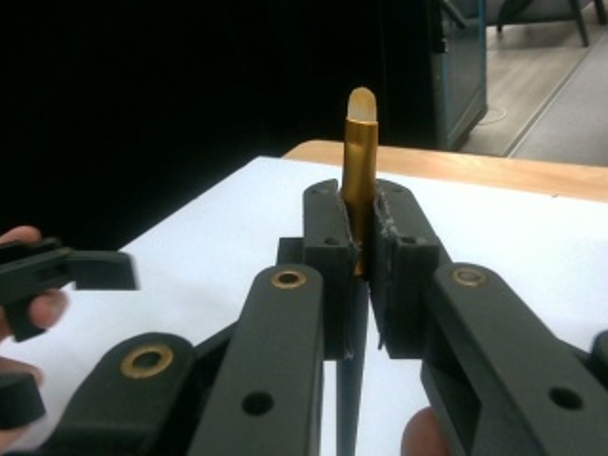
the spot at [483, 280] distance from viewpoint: 7.3 cm.
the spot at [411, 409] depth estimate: 24.5 cm.
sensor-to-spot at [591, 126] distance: 182.7 cm.
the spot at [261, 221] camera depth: 46.8 cm.
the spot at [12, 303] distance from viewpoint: 24.1 cm.
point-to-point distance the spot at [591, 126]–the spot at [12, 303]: 223.7 cm.
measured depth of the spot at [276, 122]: 154.7 cm.
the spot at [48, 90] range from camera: 93.5 cm.
